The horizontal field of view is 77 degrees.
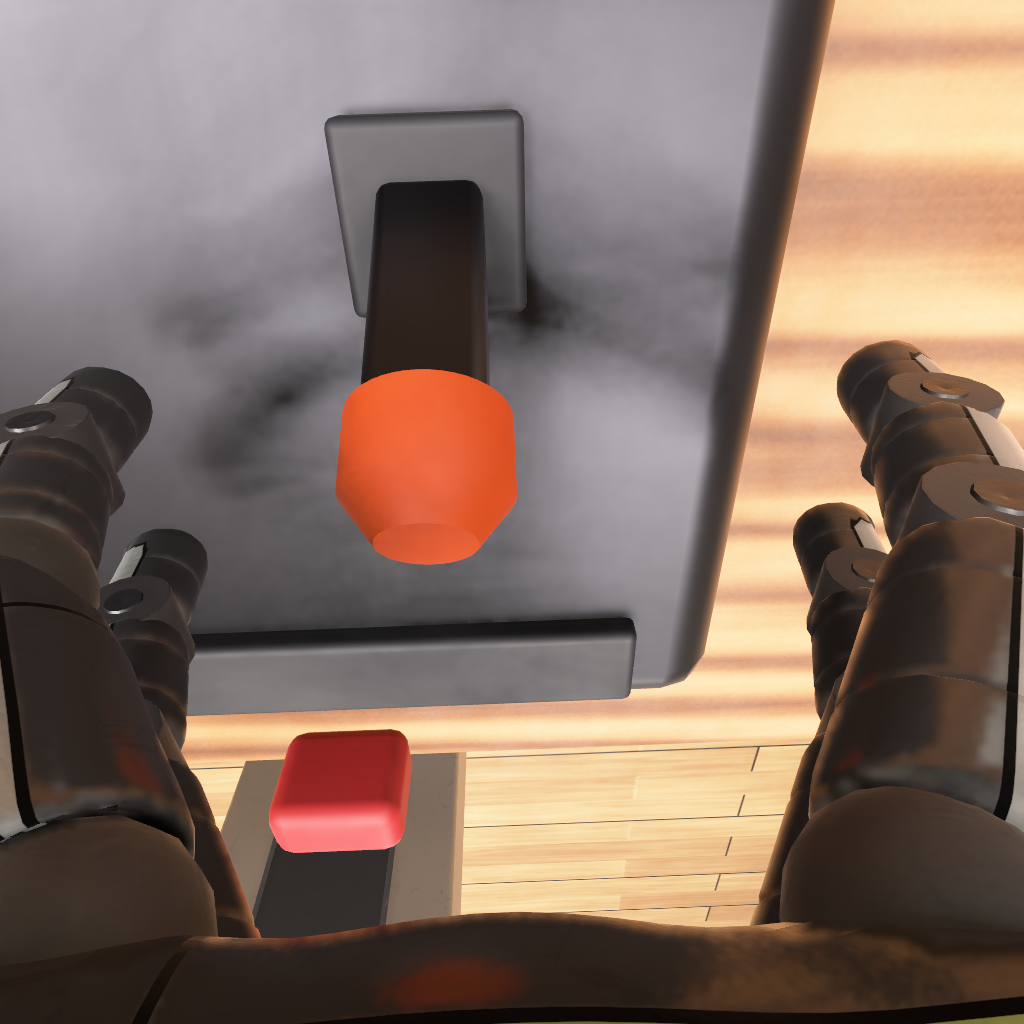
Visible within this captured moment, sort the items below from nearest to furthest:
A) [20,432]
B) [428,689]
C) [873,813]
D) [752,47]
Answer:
[873,813] < [20,432] < [752,47] < [428,689]

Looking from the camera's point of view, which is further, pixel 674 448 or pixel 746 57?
pixel 674 448

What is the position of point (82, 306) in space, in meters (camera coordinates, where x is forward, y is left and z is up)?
(0.140, 0.094, 0.045)

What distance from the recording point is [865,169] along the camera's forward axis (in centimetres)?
21.9

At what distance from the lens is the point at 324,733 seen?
0.904 feet

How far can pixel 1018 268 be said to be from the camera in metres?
0.24

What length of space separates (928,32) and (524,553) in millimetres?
203

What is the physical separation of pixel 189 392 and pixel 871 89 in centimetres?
22.6

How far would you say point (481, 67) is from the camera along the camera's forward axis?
11.8 centimetres

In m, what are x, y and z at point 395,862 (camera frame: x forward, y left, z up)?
(0.710, 0.129, -0.387)

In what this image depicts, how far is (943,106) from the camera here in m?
0.21

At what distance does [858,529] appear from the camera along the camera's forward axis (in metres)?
0.13

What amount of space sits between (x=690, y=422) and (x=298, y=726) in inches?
12.30

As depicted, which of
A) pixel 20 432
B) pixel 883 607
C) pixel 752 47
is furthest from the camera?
pixel 752 47

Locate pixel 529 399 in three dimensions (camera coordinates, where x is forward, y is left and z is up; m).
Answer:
(0.155, -0.004, 0.027)

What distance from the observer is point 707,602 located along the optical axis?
201mm

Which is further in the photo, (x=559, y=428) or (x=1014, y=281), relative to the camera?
(x=1014, y=281)

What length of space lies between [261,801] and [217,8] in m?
0.83

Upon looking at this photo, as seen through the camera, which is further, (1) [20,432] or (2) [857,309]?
(2) [857,309]

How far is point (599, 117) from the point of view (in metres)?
0.12

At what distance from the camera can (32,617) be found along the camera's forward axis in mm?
61

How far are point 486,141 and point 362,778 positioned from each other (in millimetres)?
230

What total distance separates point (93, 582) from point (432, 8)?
0.359 ft
